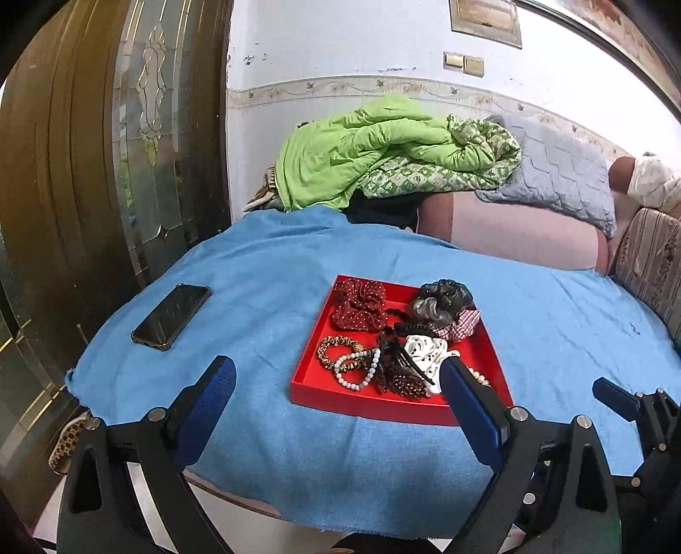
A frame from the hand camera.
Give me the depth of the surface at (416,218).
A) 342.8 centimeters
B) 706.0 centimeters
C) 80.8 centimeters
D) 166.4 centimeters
C) 80.8 centimeters
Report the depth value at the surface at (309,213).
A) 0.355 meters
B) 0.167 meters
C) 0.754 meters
C) 0.754 meters
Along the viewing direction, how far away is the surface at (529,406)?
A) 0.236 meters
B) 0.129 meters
A) 0.236 meters
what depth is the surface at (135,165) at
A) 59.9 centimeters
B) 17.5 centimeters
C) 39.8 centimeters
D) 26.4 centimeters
A) 59.9 centimeters
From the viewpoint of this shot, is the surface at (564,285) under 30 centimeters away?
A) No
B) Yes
A) No
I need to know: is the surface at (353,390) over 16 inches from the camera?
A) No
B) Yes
A) No
